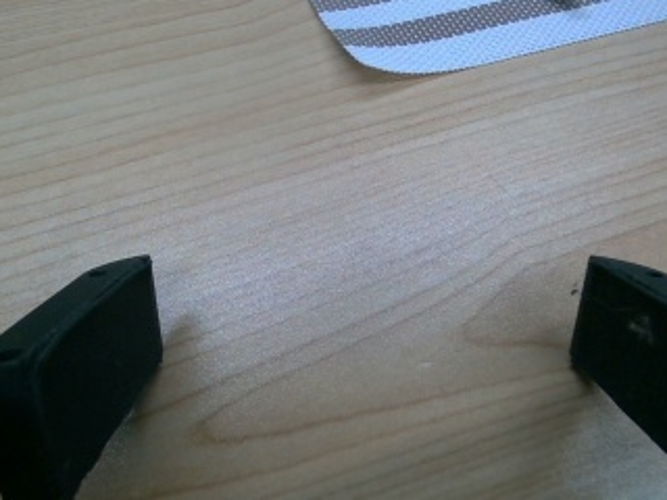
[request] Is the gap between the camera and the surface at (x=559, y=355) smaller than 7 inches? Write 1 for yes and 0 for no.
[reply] 1
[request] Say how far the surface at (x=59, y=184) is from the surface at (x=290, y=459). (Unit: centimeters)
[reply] around 9.1 centimeters
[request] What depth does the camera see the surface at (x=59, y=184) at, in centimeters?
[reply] around 11.7 centimeters
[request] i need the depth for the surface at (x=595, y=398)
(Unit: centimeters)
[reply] around 9.6 centimeters
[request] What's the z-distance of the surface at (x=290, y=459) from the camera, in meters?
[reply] around 0.089 meters
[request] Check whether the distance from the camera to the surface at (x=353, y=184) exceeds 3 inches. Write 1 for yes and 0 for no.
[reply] 1
